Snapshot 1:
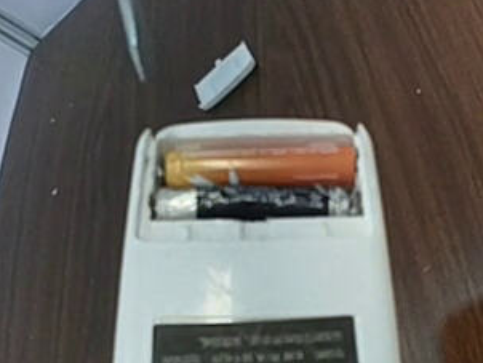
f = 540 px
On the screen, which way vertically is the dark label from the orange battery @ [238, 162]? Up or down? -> Down
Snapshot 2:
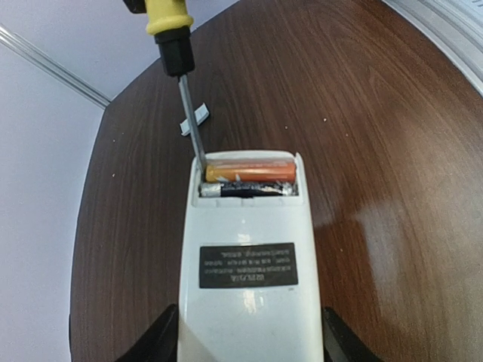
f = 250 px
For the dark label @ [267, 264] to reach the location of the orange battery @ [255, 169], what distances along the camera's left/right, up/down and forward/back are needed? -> Left 0.4 centimetres, then up 3.7 centimetres, then forward 2.8 centimetres
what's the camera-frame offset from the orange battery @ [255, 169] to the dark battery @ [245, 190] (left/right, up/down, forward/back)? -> Left 0.5 centimetres, then down 1.0 centimetres, then back 0.6 centimetres
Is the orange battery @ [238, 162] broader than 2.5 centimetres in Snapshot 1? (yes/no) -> No
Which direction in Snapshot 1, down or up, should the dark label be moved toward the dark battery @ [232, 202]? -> Up
